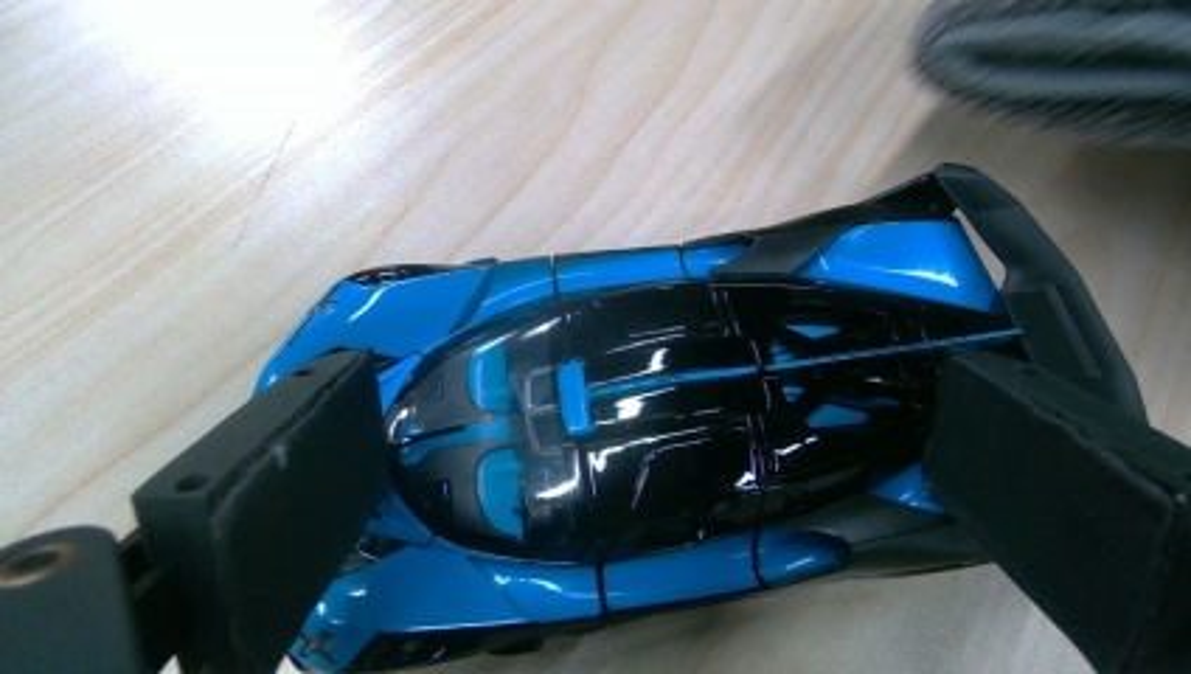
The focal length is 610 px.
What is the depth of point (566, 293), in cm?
11.0
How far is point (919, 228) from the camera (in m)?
0.111
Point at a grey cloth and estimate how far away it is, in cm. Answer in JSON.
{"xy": [1077, 63], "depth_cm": 11.2}
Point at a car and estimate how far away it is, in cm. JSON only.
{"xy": [658, 402], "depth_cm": 9.2}
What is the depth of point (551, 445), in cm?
9.3
